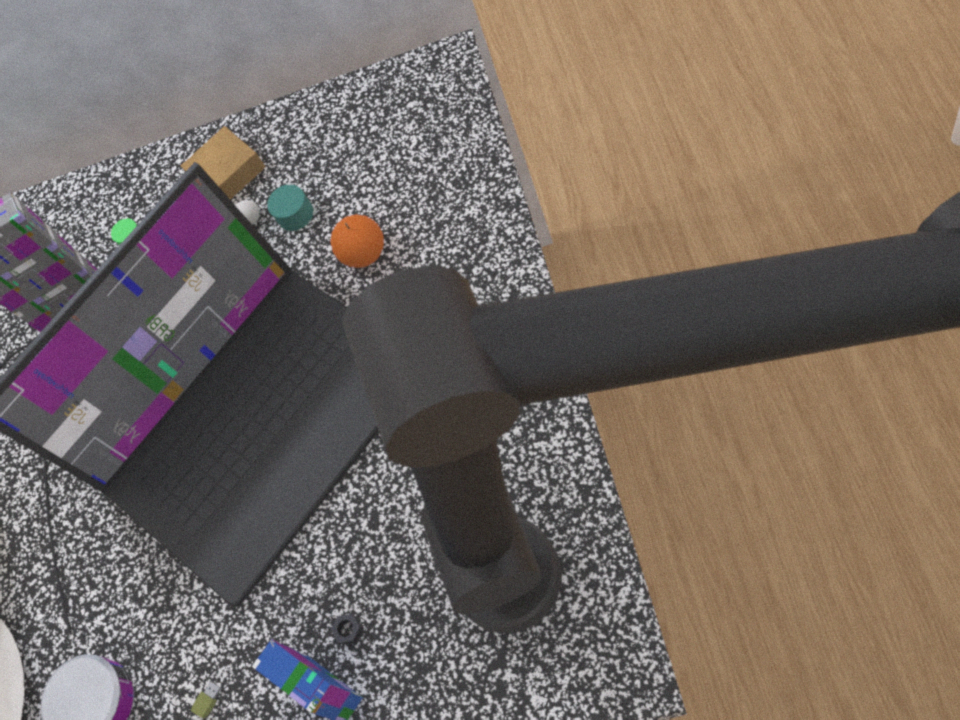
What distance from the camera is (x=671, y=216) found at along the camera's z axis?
1.86m

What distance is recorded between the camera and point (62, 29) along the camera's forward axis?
1.25 meters

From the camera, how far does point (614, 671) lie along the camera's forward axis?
3.111 feet

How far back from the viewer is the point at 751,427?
5.467ft

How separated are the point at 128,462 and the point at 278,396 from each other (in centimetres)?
18.1

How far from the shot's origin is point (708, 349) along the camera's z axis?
23.80 inches

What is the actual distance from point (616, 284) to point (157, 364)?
2.152ft

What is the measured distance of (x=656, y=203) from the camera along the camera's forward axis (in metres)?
1.88

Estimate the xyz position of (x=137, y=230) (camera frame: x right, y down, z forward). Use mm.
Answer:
(-335, -127, 1028)

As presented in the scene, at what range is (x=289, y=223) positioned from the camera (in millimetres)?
1228

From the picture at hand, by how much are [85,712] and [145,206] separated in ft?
2.01

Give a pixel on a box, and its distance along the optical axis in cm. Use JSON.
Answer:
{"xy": [307, 682], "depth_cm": 92.0}

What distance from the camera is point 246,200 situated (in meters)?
1.25

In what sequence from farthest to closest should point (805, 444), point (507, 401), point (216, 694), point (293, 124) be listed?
1. point (805, 444)
2. point (293, 124)
3. point (216, 694)
4. point (507, 401)

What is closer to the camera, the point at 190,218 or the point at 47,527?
the point at 190,218

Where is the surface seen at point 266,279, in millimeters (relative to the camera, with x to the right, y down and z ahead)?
(-240, -90, 1178)

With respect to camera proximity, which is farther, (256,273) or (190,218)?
(256,273)

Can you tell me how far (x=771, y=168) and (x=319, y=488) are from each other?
113.2cm
